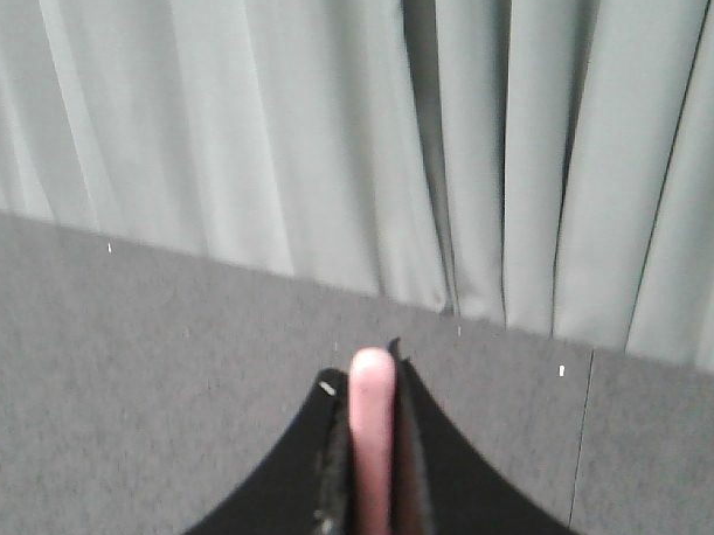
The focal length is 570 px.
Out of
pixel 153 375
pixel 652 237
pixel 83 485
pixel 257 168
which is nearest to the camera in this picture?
pixel 83 485

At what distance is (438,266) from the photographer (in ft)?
2.030

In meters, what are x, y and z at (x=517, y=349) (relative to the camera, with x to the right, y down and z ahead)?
(0.163, 0.084, 0.589)

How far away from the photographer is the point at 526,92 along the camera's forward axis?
1.645ft

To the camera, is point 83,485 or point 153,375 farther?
point 153,375

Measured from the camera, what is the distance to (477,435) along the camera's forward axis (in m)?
0.492

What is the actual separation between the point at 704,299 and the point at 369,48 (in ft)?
1.300

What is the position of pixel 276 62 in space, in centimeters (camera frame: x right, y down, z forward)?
(-8.3, -21.1, 59.0)

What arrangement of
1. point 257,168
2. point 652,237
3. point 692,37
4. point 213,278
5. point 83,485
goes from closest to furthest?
point 692,37 < point 83,485 < point 652,237 < point 257,168 < point 213,278

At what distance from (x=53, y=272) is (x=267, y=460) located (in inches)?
30.09

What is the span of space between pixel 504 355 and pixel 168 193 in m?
0.457

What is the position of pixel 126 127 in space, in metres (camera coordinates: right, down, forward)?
(-0.282, -0.171, 0.705)

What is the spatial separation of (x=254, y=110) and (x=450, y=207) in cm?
24.6

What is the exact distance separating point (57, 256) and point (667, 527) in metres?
0.749

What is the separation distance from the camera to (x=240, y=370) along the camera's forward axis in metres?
0.569

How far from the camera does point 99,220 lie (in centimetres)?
82.0

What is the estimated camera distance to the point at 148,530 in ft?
1.381

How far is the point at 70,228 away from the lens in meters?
0.851

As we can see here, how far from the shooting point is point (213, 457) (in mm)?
477

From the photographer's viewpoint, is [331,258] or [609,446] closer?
[609,446]

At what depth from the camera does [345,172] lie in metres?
0.621

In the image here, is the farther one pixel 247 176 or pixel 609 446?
pixel 247 176

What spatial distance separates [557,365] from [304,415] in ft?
1.715
